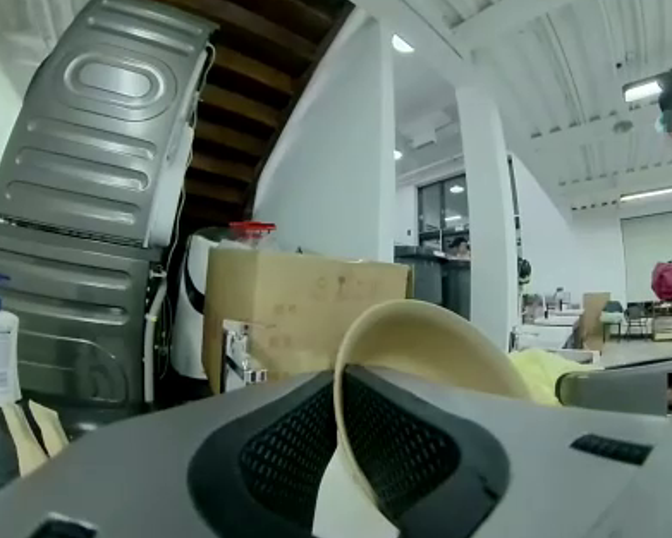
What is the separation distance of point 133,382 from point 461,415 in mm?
819

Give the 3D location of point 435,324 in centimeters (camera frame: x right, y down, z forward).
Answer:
(5.6, 3.2, 14.2)

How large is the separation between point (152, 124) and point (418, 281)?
4.326ft

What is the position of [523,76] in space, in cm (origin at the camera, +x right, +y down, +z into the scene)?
(161.0, -160.1, 153.9)

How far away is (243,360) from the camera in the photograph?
0.420m

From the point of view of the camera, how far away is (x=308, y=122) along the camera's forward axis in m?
1.673

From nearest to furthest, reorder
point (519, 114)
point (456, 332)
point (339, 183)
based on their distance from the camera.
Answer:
1. point (456, 332)
2. point (339, 183)
3. point (519, 114)

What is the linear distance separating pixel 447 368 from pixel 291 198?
5.652 feet

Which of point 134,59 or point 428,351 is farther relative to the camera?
point 134,59

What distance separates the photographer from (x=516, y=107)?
1.930 m

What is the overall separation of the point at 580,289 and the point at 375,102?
526.0cm

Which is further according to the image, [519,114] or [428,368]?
[519,114]

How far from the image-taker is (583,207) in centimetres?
366.4

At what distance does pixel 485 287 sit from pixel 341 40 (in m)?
1.851

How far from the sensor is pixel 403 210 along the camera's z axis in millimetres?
4694

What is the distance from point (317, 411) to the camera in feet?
0.313

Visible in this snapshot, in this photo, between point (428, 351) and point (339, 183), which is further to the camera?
point (339, 183)

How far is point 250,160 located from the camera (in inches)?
74.83

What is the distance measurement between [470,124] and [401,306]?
194.7 cm

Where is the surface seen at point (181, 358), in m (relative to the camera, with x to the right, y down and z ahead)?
(-0.819, 0.492, 1.262)

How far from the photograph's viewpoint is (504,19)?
3.227 feet

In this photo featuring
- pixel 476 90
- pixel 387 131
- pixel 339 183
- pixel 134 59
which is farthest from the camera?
pixel 476 90

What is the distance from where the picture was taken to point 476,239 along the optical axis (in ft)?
4.905
